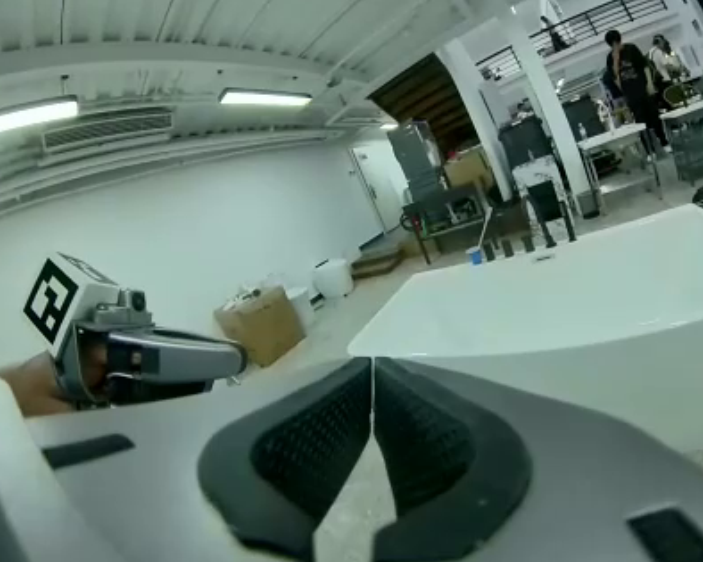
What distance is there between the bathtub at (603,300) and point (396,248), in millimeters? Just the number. 3489
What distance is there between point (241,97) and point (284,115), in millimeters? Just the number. 1615
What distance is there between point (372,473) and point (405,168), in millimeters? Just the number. 3570
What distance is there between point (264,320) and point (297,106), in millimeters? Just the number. 2945
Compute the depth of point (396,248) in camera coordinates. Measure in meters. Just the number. 4.031
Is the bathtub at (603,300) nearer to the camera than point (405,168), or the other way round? bathtub at (603,300)
